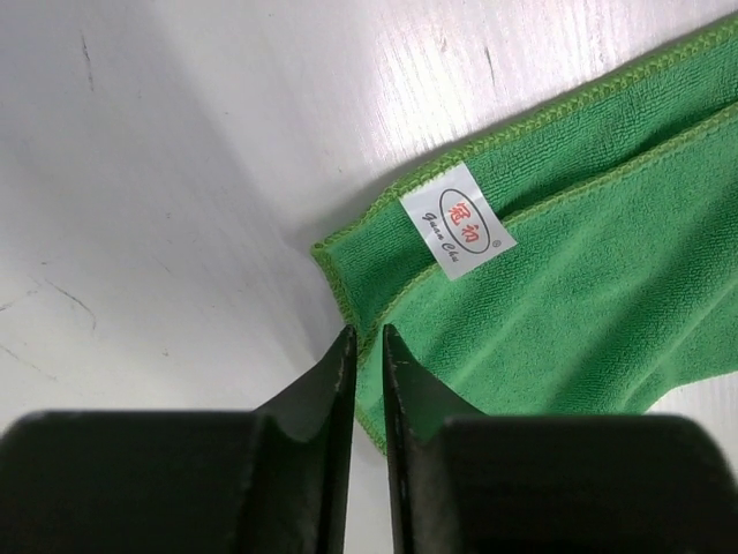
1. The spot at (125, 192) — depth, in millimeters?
It's roughly 146mm from the lens.
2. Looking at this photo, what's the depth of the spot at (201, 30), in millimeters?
Its depth is about 123mm.
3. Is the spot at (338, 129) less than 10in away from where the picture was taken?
Yes
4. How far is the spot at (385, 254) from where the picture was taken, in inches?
6.4in or so.
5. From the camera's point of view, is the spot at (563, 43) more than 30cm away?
No
